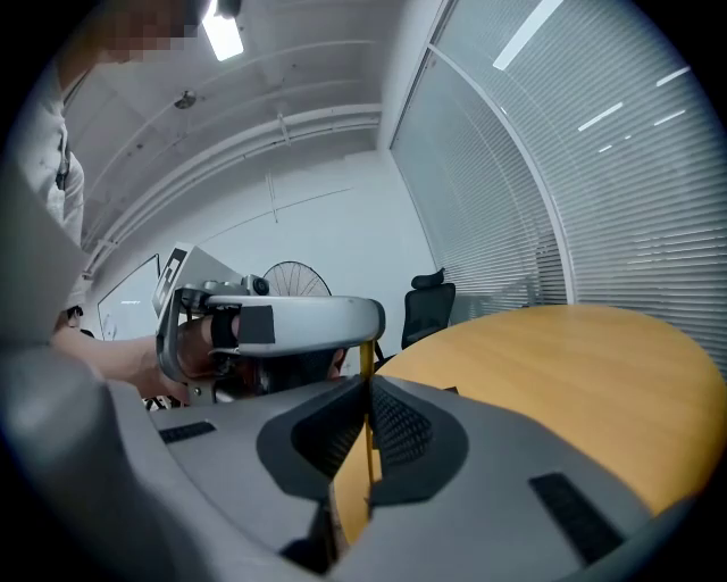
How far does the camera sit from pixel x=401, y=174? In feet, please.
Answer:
Roughly 5.0 ft.
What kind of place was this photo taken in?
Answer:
An indoor office room
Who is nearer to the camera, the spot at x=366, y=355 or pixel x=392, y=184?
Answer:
The spot at x=366, y=355.
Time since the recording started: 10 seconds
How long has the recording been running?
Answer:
The recording has been running for 10 seconds.
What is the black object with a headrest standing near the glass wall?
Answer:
It is an office chair.
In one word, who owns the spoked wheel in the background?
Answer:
Unknown
